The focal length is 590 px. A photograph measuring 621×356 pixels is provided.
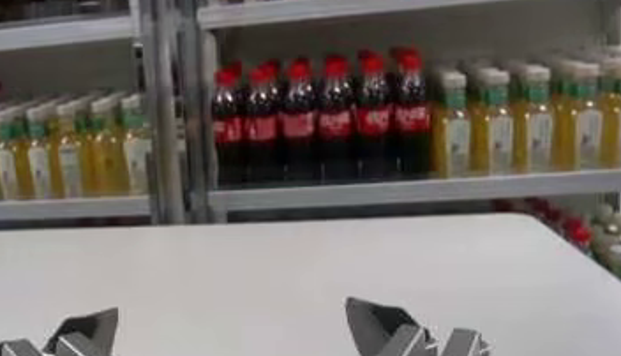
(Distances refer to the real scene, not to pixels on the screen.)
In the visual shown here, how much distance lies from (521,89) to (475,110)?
0.285 ft

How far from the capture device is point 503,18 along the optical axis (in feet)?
4.671

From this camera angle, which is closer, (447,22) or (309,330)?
(309,330)

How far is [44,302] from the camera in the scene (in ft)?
1.689

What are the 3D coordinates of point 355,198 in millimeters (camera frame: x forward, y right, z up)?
(1142, 81, -39)

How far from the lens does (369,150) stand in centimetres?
115.2

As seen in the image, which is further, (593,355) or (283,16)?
(283,16)

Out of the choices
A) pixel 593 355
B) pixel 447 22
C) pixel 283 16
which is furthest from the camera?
pixel 447 22

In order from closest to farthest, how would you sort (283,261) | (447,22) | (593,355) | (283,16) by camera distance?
(593,355)
(283,261)
(283,16)
(447,22)

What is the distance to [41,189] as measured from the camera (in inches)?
45.98

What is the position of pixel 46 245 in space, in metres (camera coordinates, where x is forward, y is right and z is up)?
(0.655, -0.313, -0.081)

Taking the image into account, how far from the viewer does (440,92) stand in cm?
115.5

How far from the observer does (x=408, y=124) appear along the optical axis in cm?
113.5

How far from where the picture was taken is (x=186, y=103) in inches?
43.76

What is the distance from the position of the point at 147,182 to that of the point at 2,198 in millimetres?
334

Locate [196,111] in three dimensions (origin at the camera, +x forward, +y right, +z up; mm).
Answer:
(1128, -224, 129)

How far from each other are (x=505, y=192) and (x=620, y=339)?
702mm

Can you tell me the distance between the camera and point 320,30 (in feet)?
4.614

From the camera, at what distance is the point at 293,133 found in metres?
1.146

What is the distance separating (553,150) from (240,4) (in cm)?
63.2

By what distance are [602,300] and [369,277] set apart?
0.186 meters

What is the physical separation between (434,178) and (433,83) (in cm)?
18.8
